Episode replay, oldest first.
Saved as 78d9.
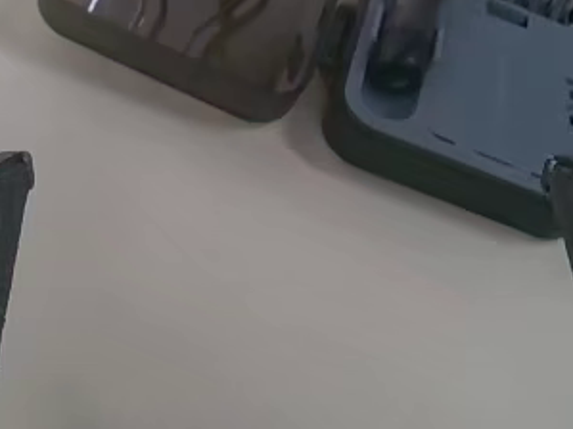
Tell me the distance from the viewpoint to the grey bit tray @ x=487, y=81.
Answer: 22.1 cm
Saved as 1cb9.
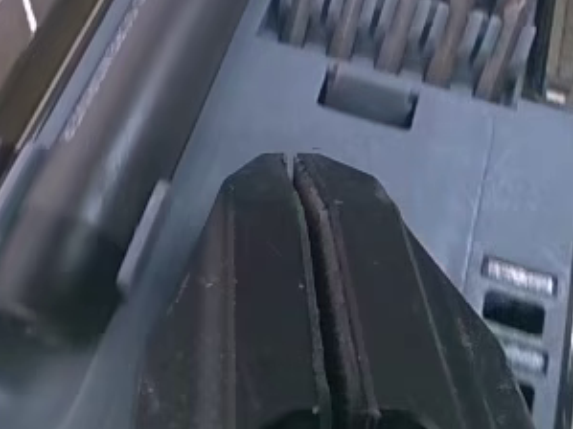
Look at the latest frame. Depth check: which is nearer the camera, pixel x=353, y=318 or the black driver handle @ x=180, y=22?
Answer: pixel x=353, y=318
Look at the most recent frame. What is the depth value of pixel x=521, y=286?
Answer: 10.0 cm
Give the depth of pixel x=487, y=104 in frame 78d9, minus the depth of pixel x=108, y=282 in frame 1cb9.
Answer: 12.6 cm
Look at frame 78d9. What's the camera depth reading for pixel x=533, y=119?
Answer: 21.8 cm
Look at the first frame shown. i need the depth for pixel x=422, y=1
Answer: 22.4 cm
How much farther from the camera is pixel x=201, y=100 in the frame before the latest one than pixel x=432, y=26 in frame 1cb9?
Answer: 9.2 cm
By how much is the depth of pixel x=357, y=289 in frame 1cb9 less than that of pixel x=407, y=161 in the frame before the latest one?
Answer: 13.9 cm
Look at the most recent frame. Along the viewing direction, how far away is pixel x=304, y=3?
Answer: 11.3 cm
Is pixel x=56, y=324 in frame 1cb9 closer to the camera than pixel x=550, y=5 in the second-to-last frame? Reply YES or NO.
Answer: YES
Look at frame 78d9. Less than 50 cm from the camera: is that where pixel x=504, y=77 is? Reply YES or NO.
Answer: YES
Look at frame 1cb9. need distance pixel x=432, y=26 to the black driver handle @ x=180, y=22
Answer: 3.9 cm
